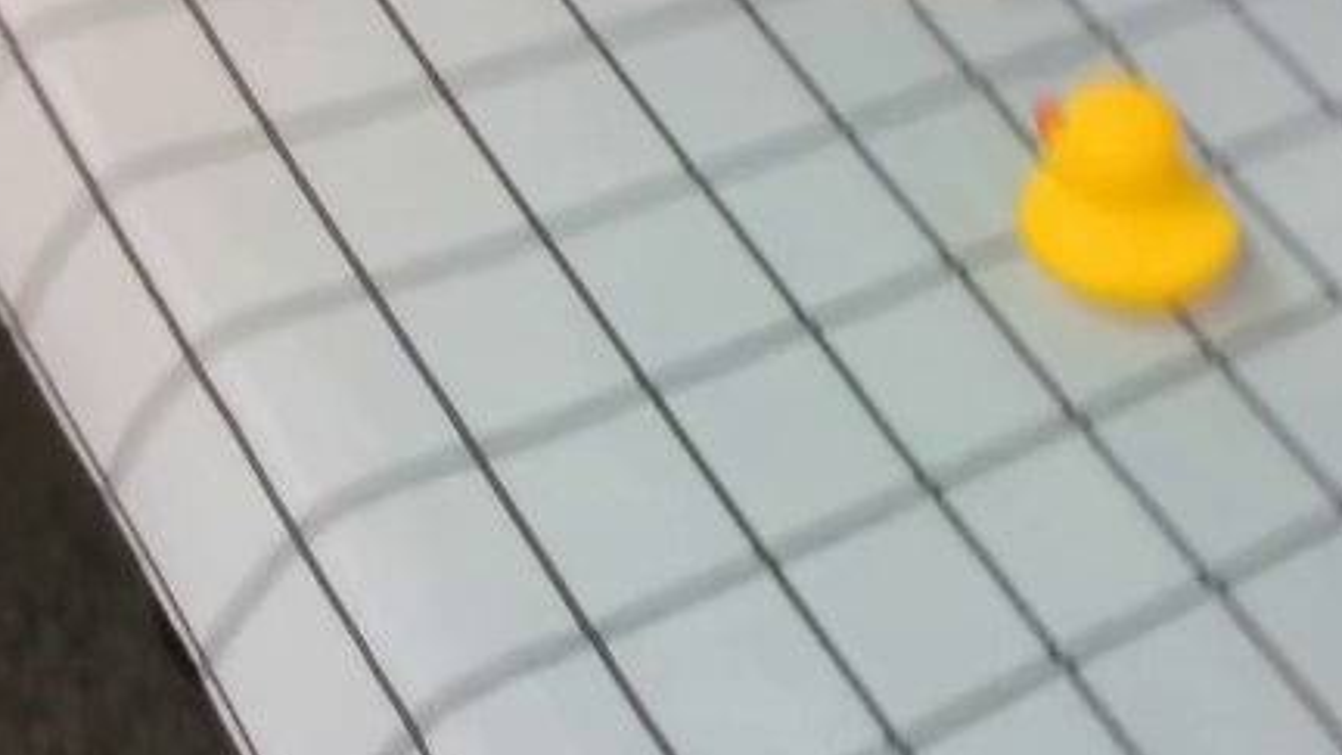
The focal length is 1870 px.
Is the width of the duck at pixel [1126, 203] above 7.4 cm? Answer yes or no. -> no
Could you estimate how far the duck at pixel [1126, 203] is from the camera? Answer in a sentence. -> In this image, the depth of the duck at pixel [1126, 203] is roughly 40.9 cm.
